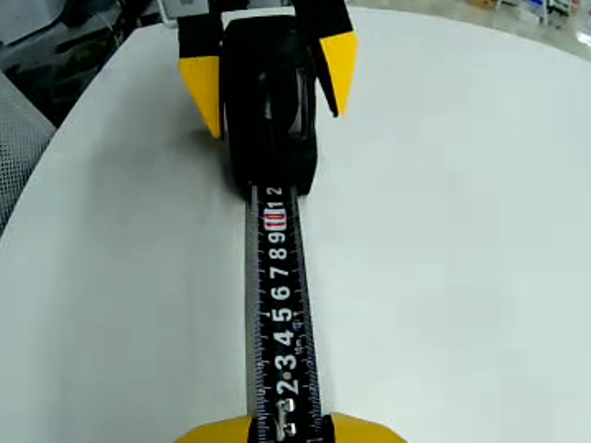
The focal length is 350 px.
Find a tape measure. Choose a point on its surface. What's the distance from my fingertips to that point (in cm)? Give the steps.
Where the fingertips would meet: pixel (303, 403), depth ≈ 12.5 cm
Tape measure: pixel (285, 386), depth ≈ 11.5 cm
Ahead = object depth − fingertip depth = 11.5 − 12.5 = -1.0 cm
Right of the fingertips ≈ -0.7 cm
Down from the fingertips ≈ -1.2 cm
Straight-line distance = √(ahead² + right² + down²) = √((-1.0)² + (-0.7)² + (-1.2)²) = 1.7 cm
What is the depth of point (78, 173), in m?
0.209
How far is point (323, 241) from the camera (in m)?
0.170
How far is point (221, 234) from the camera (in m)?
0.174
